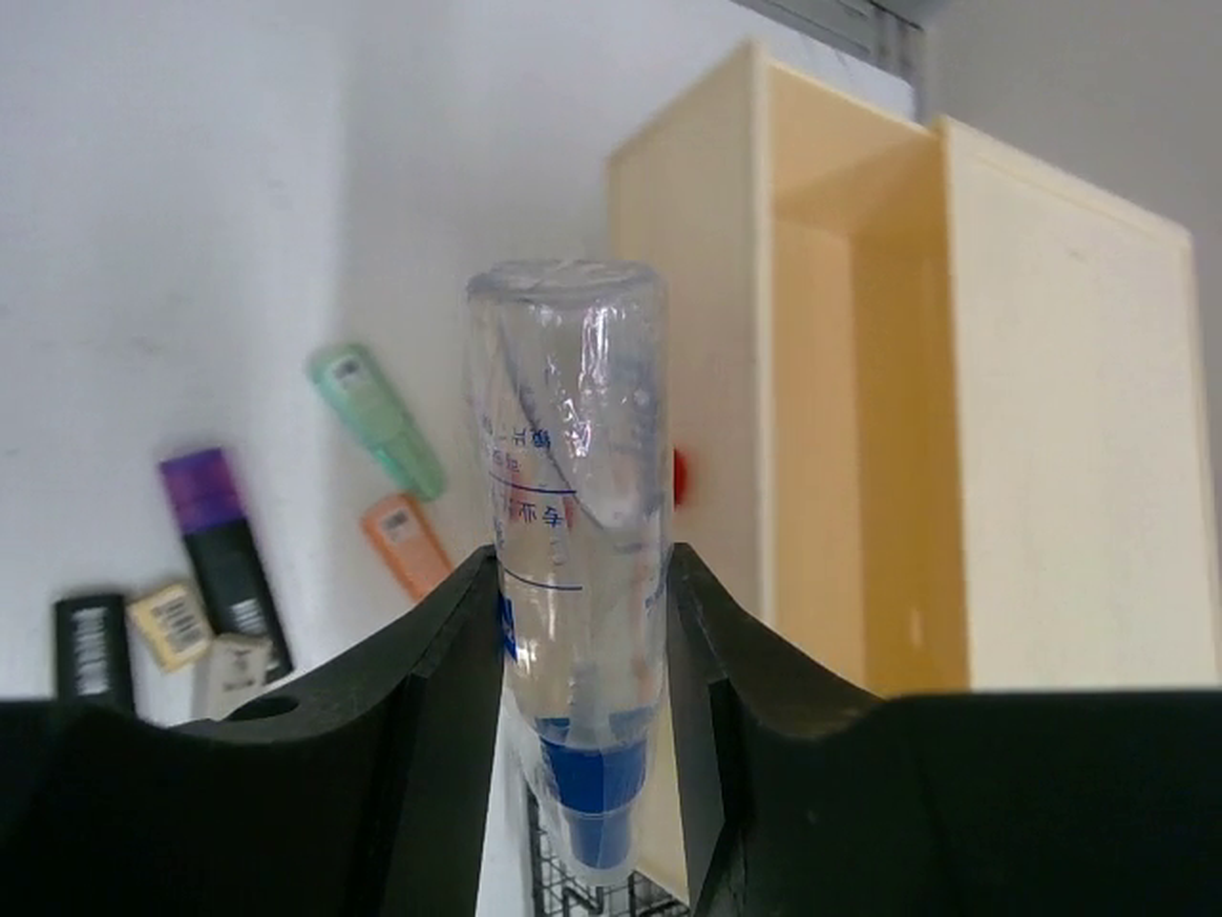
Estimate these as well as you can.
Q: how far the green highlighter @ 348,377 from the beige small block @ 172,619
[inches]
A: 5.0
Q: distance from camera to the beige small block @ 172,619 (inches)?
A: 12.0
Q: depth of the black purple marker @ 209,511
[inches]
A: 12.3
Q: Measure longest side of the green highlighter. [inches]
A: 3.4
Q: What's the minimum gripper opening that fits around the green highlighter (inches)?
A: 1.1
